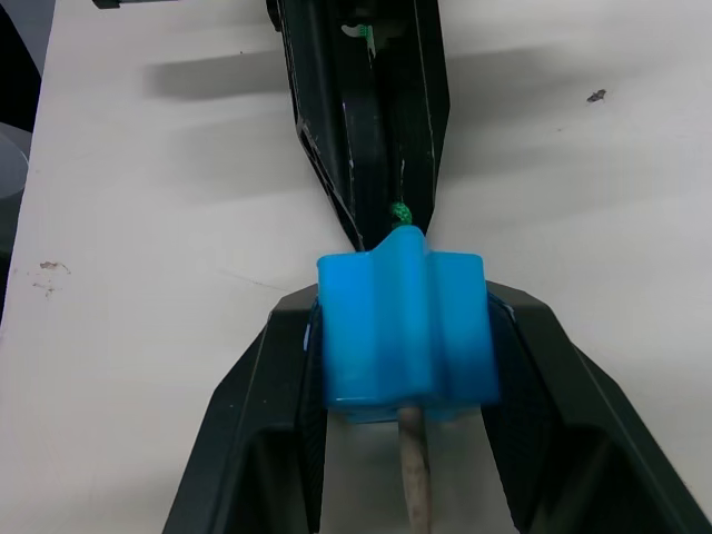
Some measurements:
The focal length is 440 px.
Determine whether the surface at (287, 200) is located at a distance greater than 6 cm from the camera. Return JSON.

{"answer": true}

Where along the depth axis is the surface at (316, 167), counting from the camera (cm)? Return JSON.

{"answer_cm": 9.7}

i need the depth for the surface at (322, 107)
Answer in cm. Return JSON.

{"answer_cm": 8.7}

